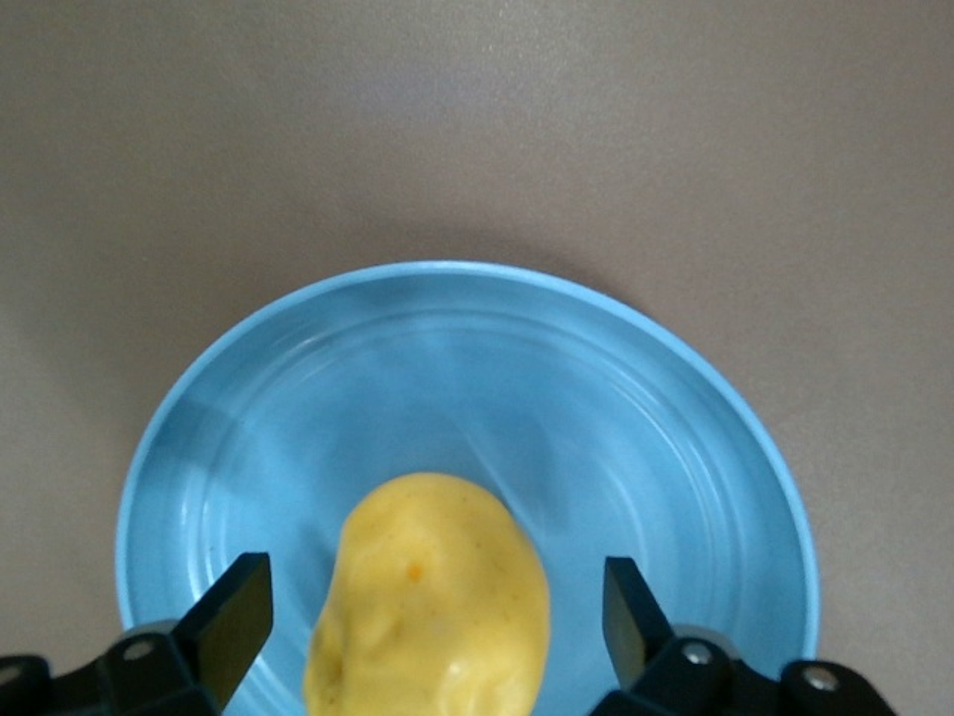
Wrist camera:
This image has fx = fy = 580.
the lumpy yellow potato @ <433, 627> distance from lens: 13.0 centimetres
